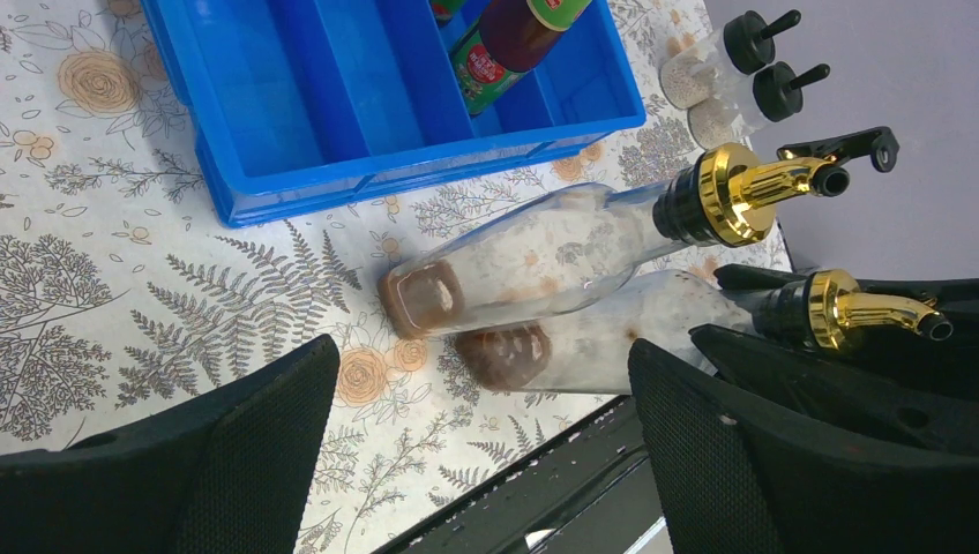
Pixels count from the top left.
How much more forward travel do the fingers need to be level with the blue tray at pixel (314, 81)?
24.4 cm
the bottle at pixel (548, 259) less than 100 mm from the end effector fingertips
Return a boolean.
true
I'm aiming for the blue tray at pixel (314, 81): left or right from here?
left
